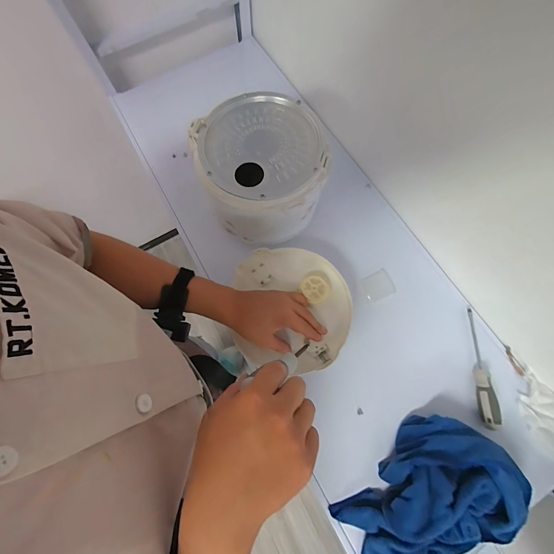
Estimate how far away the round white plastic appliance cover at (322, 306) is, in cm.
49.8
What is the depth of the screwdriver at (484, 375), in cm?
49.5
